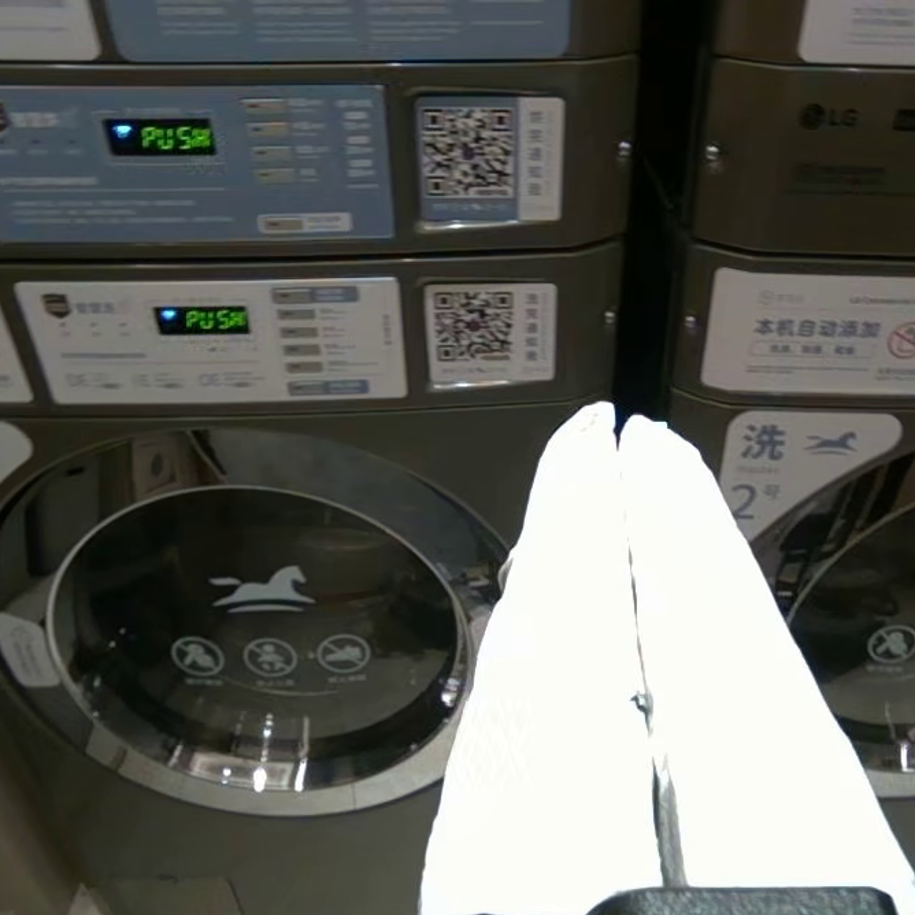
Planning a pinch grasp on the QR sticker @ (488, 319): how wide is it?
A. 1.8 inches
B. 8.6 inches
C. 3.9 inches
C. 3.9 inches

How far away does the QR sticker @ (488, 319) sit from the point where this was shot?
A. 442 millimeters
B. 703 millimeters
B. 703 millimeters

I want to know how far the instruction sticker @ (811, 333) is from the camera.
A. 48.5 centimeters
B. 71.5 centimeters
B. 71.5 centimeters

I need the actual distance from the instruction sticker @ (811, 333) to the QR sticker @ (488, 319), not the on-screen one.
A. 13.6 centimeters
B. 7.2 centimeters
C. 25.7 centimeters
C. 25.7 centimeters

